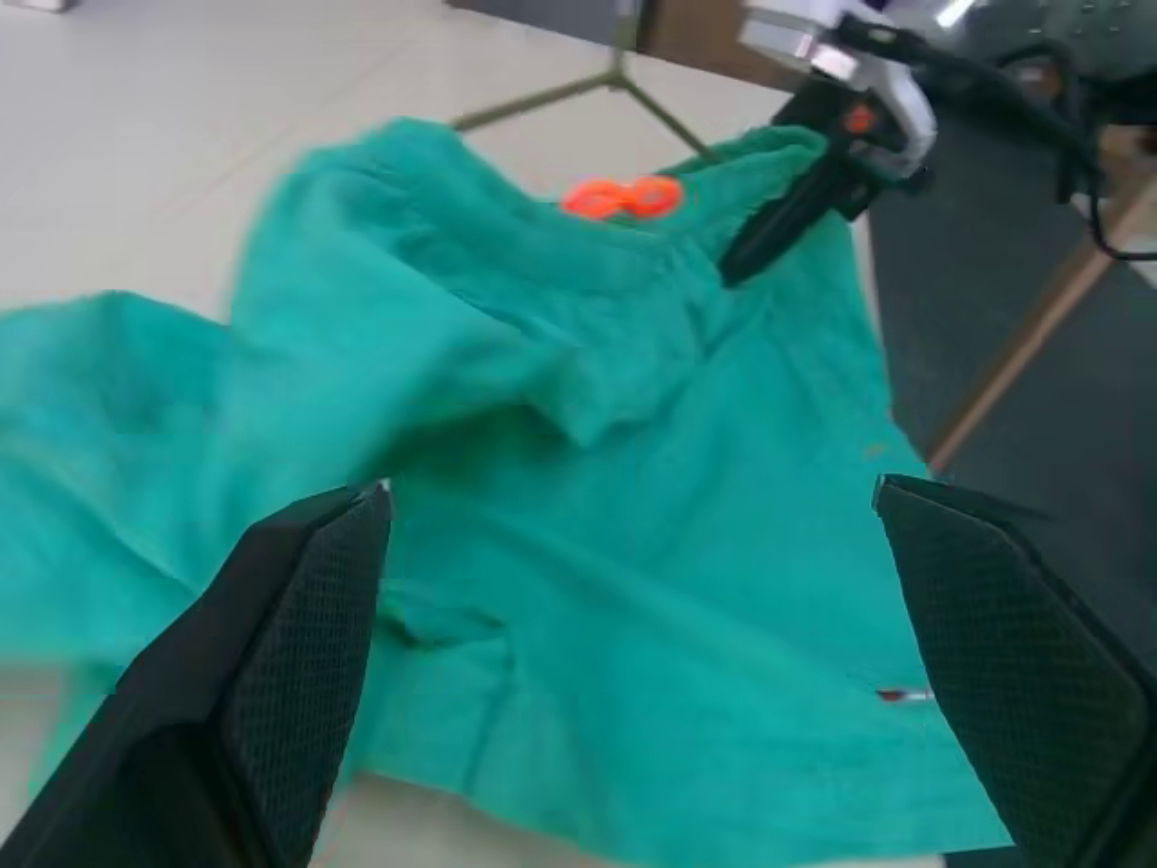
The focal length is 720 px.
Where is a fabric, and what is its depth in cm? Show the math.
Location: (640, 637)
Endpoints: (503, 179), (503, 818)
Size in pixels = 818 - 179 = 639 px
Physical size ≈ 18.6 cm
Distance from the camera = focal length · physical size / size in pixels = 720 · 18.6 / 639 = 21.0 cm
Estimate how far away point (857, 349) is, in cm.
30.7
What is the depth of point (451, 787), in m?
0.175
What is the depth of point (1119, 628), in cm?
6.1
